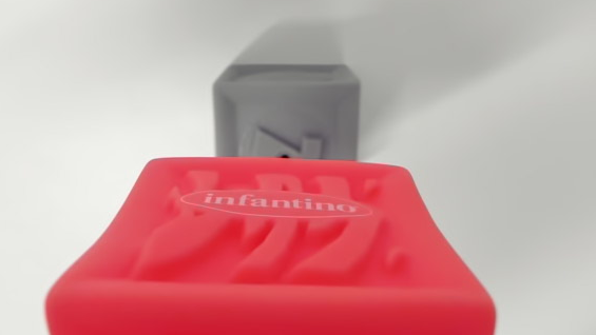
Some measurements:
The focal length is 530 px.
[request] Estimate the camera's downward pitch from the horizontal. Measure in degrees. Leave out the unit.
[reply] 72
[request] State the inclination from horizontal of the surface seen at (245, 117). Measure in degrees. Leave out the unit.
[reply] 3
